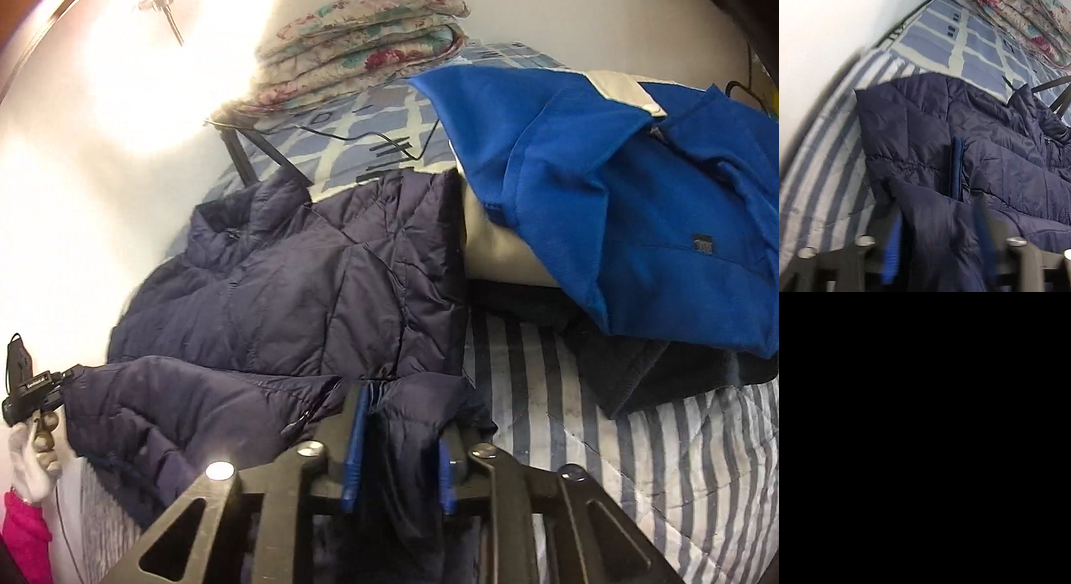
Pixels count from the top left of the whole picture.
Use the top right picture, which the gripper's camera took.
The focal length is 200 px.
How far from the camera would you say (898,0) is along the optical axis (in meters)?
0.301

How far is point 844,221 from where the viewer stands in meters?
0.164

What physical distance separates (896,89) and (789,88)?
13.7cm

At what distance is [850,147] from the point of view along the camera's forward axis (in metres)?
0.201

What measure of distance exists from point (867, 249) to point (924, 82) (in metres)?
0.240

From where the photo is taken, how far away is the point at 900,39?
1.194 ft

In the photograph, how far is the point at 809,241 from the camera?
137 millimetres

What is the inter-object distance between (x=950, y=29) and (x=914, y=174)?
0.488 m

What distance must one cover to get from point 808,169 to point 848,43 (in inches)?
6.29

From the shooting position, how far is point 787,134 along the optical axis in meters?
0.164

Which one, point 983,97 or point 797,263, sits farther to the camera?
point 983,97

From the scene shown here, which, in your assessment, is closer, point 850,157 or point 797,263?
point 797,263

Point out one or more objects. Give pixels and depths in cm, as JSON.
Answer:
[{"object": "striped bed", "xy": [818, 168], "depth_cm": 17.3}, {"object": "navy quilted puffer jacket", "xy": [1002, 155], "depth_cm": 25.9}]

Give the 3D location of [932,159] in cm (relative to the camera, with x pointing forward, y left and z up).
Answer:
(21.1, -0.9, -1.4)

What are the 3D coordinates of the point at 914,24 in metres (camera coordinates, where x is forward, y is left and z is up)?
(0.424, 0.031, 0.299)

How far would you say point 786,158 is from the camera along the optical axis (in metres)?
0.169

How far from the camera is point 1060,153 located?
1.155 ft

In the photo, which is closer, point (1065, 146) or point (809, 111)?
point (809, 111)
